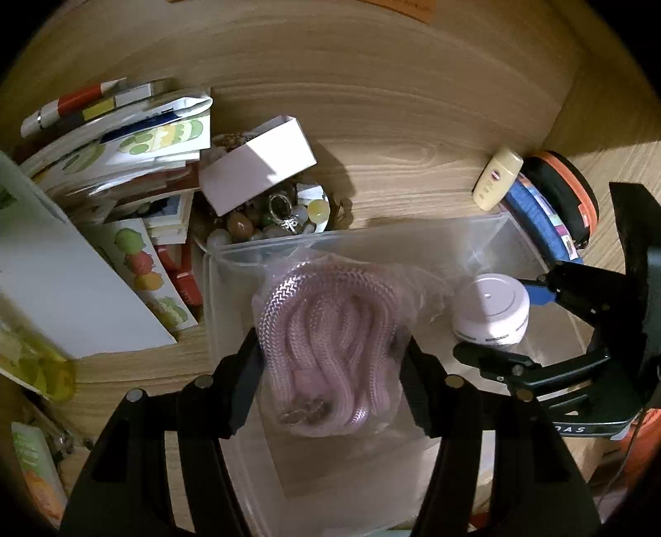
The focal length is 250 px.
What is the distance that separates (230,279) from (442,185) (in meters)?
0.301

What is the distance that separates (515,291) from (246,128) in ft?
0.771

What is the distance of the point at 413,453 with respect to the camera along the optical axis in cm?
14.2

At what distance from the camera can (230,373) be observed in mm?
80

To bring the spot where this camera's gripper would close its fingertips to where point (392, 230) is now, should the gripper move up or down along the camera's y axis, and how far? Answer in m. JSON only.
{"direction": "up", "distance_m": 0.058}

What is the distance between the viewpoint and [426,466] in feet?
0.446

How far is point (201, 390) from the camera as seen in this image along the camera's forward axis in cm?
6.9

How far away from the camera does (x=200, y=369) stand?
158 mm

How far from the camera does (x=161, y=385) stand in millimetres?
143

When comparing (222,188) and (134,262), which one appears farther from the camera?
(222,188)

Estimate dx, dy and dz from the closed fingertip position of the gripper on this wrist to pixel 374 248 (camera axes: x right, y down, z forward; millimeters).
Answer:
(30, -48, 39)

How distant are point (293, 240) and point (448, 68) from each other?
8.89 inches

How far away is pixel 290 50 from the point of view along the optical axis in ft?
0.439

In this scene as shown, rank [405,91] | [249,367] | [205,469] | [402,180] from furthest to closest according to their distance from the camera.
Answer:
[402,180] > [405,91] > [249,367] > [205,469]

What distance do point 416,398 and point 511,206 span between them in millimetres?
344

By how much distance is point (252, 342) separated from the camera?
0.326 ft

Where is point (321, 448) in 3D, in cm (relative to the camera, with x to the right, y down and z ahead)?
(-0.6, 12.2, 14.0)

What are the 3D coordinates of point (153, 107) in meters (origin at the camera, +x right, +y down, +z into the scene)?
(-0.092, -0.084, 0.088)

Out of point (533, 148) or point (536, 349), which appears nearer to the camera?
point (536, 349)

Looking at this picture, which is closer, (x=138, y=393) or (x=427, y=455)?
(x=138, y=393)

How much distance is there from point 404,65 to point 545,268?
0.216 metres

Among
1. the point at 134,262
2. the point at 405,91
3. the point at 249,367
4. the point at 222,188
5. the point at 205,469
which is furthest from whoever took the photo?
the point at 405,91

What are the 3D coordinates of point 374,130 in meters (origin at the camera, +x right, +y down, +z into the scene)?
(0.043, -0.133, 0.219)

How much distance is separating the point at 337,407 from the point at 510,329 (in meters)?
0.110

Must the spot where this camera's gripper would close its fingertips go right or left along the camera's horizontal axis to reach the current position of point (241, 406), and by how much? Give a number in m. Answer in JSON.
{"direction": "left", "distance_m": 0.030}

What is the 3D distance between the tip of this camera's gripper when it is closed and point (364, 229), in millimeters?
66

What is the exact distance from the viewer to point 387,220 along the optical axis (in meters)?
0.275
